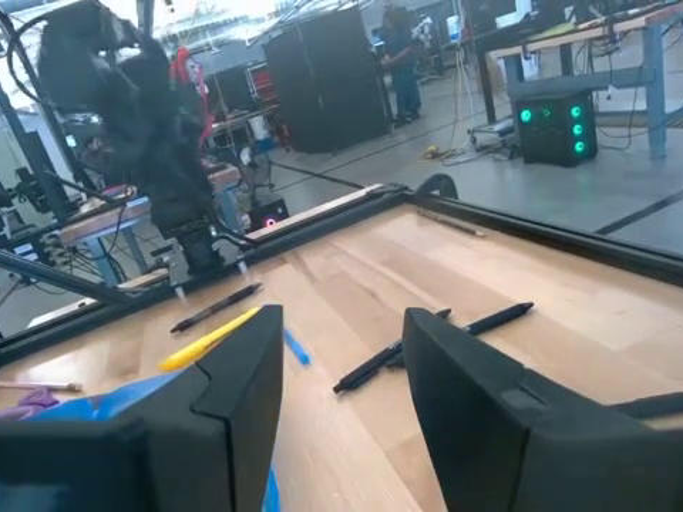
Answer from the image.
Of the spot at pixel column 668, row 208 and the spot at pixel column 512, row 134, the one sitting further away is the spot at pixel column 512, row 134.
Of the spot at pixel column 345, row 491 and the spot at pixel column 542, row 380, the one sitting further away is the spot at pixel column 345, row 491.
Of the spot at pixel column 322, row 118 and the spot at pixel column 545, row 67, the one sitting further away is the spot at pixel column 322, row 118.
The camera sees the spot at pixel column 283, row 225 at a depth of 87 centimetres.
The spot at pixel column 345, row 491 lies at a distance from the spot at pixel column 512, row 134 of about 410 centimetres.
